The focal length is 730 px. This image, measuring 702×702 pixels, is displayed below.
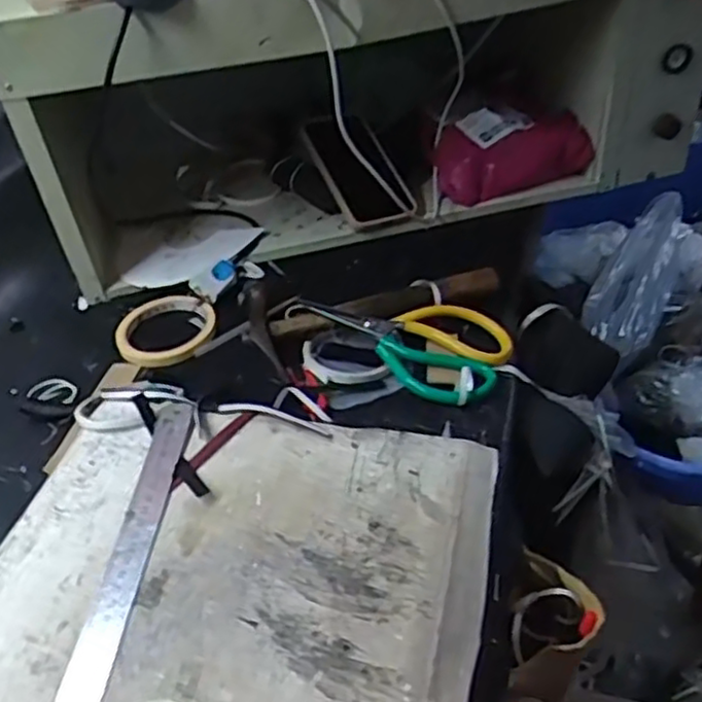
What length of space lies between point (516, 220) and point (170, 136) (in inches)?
16.16

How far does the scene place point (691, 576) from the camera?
1102 mm

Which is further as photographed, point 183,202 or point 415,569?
point 183,202

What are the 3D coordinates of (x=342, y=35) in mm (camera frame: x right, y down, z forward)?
(-8, -277, 641)

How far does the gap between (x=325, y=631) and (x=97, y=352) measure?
1.233 feet

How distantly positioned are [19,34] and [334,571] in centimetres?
47.8

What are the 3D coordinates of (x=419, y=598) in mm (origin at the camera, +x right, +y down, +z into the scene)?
(41, 149, 438)

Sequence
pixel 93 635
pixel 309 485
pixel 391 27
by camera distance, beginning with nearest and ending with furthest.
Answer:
1. pixel 93 635
2. pixel 309 485
3. pixel 391 27

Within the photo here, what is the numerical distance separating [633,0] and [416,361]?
0.385 m

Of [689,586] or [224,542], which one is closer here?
[224,542]

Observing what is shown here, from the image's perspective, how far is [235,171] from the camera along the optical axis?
890 millimetres

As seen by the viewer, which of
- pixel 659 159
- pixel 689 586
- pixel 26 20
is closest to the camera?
pixel 26 20

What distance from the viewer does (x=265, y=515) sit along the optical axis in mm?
494

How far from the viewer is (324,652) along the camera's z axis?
1.372ft

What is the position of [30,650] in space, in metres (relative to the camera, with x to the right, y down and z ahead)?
(-0.192, 0.179, 0.436)

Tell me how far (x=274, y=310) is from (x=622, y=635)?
73.5 cm

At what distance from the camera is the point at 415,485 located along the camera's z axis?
49.9 cm

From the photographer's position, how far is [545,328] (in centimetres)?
67.5

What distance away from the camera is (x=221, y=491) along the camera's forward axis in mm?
514

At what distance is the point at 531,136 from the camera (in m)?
0.789

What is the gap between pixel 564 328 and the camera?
68.2 centimetres

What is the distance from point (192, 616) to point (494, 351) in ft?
1.091
